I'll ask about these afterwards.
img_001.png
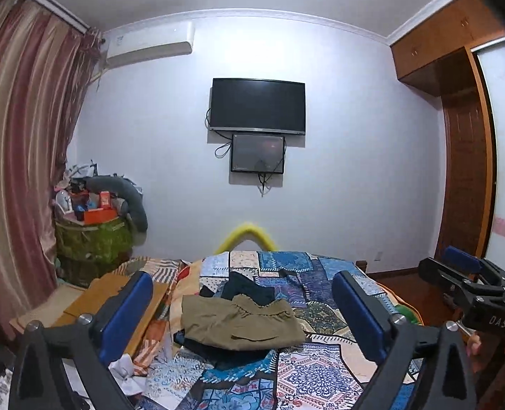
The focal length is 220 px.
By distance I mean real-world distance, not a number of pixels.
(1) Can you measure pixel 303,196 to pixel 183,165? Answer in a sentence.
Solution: The straight-line distance between pixel 303,196 and pixel 183,165 is 0.99 m.
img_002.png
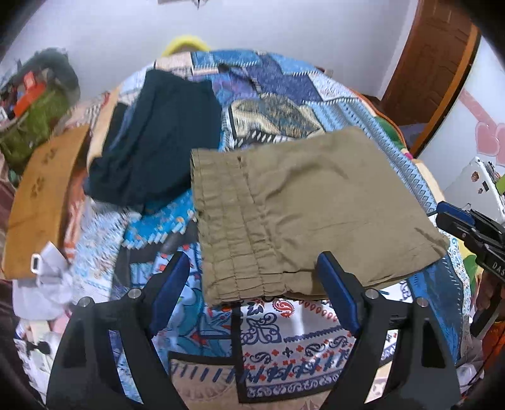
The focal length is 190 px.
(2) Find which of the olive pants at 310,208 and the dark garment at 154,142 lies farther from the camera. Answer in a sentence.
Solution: Between the olive pants at 310,208 and the dark garment at 154,142, the one lying at greater depth is the dark garment.
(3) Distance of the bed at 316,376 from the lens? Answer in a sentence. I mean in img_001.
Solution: The image puts the bed at 316,376 at a depth of 0.32 m.
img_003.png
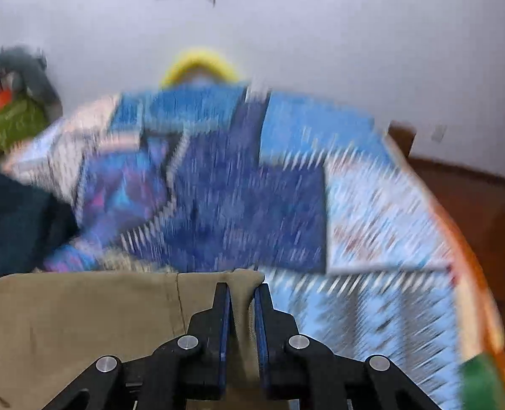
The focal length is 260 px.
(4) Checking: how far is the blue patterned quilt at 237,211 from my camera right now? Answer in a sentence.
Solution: The blue patterned quilt at 237,211 appears at a camera distance of 0.32 m.
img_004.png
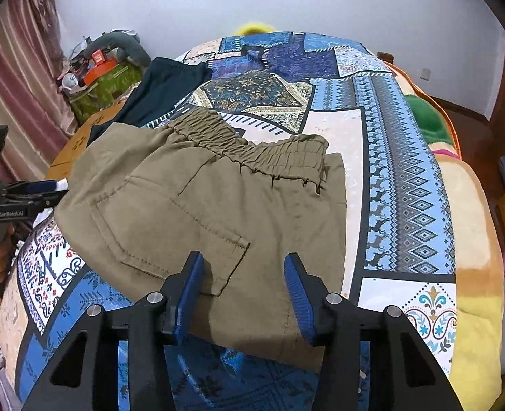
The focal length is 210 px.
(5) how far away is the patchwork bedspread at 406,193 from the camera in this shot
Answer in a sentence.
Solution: The patchwork bedspread at 406,193 lies at roughly 0.16 m from the camera.
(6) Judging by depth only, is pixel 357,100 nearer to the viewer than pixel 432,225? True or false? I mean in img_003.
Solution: False.
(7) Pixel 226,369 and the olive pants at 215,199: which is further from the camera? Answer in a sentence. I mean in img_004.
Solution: Ranking pixel 226,369 and the olive pants at 215,199 by depth, the farther comes out as the olive pants at 215,199.
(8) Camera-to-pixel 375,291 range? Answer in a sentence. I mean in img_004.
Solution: The camera's distance to pixel 375,291 comes out to 0.12 m.
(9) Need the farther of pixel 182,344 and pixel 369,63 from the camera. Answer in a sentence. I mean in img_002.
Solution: Seen from the camera, of pixel 182,344 and pixel 369,63 the further one is pixel 369,63.
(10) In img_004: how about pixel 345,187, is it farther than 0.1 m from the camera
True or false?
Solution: True.
